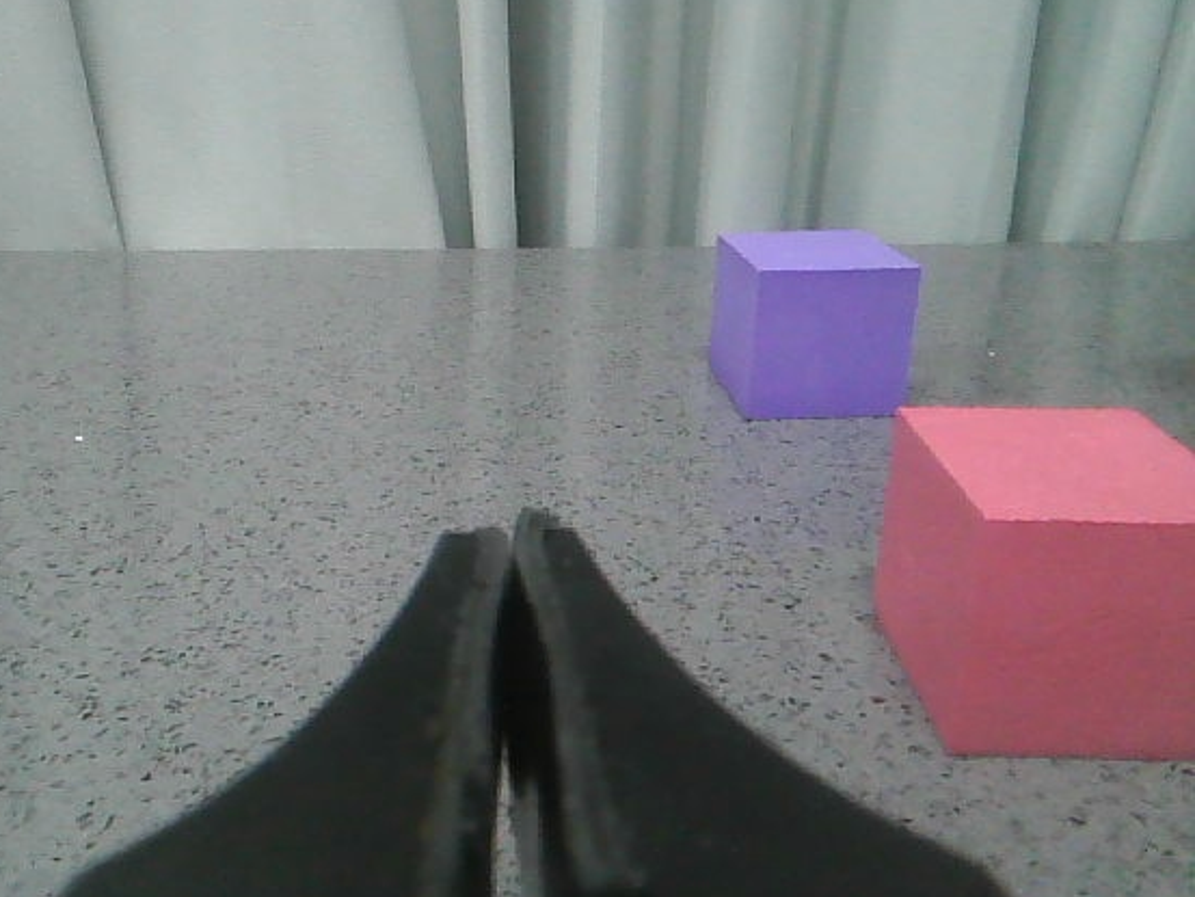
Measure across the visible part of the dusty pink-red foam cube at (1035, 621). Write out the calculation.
Real size ≈ 8.0 cm
Edge pixels: (1035, 409), (1035, 753)
Size in pixels = 753 − 409 = 344 px
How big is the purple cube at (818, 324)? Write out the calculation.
Real size ≈ 7.9 cm
Edge pixels: (714, 324), (912, 324)
Size in pixels = 912 − 714 = 198 px
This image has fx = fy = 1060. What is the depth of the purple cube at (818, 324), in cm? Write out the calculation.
Depth = focal length × real size / size in pixels = 1060 × 7.9 / 198 = 42.3 cm
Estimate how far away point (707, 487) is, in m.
0.35
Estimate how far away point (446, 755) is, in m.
0.07
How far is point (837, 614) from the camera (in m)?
0.28
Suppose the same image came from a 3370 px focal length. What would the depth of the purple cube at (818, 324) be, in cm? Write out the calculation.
Depth = focal length × real size / size in pixels = 3370 × 7.9 / 198 = 134.5 cm
